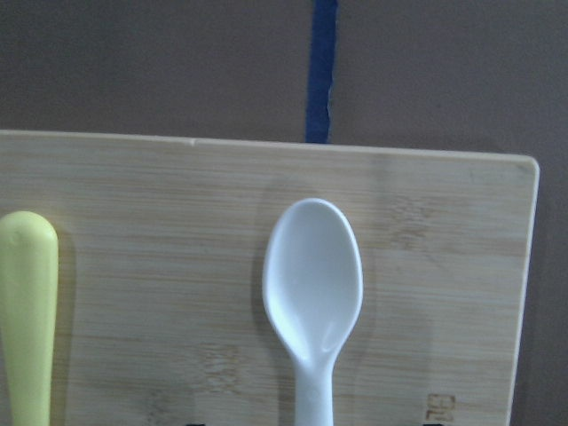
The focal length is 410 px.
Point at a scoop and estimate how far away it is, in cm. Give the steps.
Pixel: (312, 280)
Edges: (266, 312), (358, 312)
Size in pixels = 358 − 266 = 92 px
Physical size ≈ 3.1 cm
Depth = focal length × physical size ÷ size in pixels = 410 × 3.1 ÷ 92 = 13.8 cm
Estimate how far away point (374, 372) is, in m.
0.15
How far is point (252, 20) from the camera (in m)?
0.15
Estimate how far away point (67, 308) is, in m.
0.15
